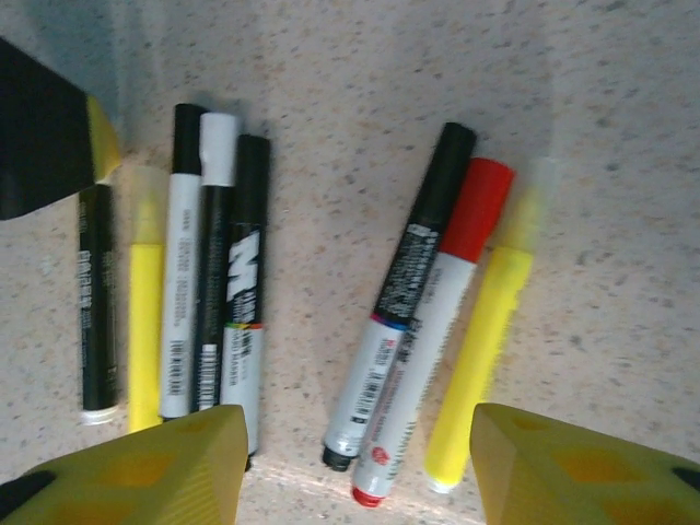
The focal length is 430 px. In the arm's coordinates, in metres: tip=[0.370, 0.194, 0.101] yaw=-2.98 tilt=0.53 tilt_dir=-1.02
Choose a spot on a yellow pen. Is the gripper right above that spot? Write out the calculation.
Yellow pen: at (509, 267)
Going straight down, the gripper lands at: (398, 361)
Offset right in the picture ≈ 0.041 m
Offset up in the picture ≈ 0.037 m
Picture right, in the arm's axes = (cos(yaw), sin(yaw)) = (cos(-2.98), sin(-2.98)) = (-0.987, -0.161)
Picture up, in the arm's axes = (-sin(yaw), cos(yaw)) = (0.161, -0.987)
Move = offset right × picture right + offset up × picture up = 0.041 × (-0.987, -0.161) + 0.037 × (0.161, -0.987) = (-0.035, -0.043) m
New position = tip + move = (0.370, 0.194) + (-0.035, -0.043) = (0.335, 0.151) m
Distance to move = √((-0.035)² + (-0.043)²) = 0.055 m
Lined up (within 0.02 m)? 0.055 ≥ 0.02, so no
